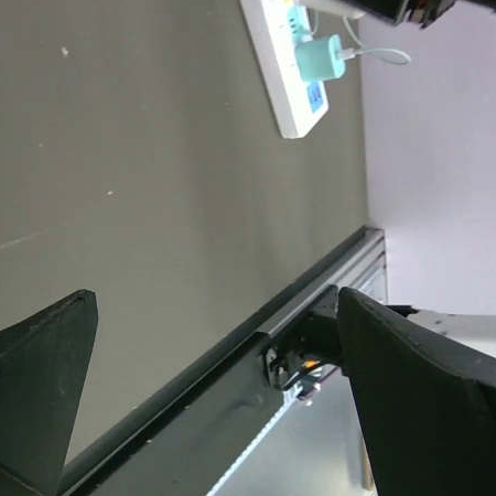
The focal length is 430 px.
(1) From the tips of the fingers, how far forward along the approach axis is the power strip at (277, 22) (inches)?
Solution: About 15.0 in along the axis.
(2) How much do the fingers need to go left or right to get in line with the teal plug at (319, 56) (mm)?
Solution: I'd say 109 mm to the right.
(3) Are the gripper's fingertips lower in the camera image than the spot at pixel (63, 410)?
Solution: No.
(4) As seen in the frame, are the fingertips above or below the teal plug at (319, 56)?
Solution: In the frame, the fingertips are below the teal plug at (319, 56).
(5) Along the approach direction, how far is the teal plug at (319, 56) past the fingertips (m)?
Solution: The teal plug at (319, 56): 0.369 m.
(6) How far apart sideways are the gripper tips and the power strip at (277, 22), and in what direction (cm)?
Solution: 6.2 cm to the right to line up with the power strip at (277, 22).
